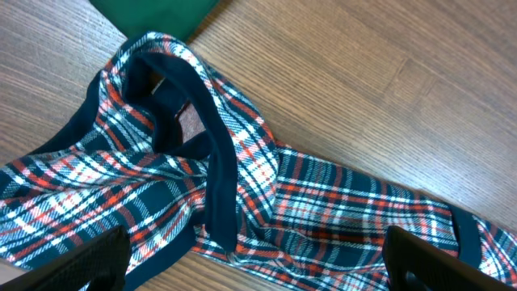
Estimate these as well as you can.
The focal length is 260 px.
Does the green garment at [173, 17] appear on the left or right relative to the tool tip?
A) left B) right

A

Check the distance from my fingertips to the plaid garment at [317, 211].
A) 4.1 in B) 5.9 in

B

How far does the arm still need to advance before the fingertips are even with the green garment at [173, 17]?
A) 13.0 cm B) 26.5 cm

A

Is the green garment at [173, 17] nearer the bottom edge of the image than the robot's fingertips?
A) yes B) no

B

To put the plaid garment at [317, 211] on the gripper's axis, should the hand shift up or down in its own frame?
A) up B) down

B

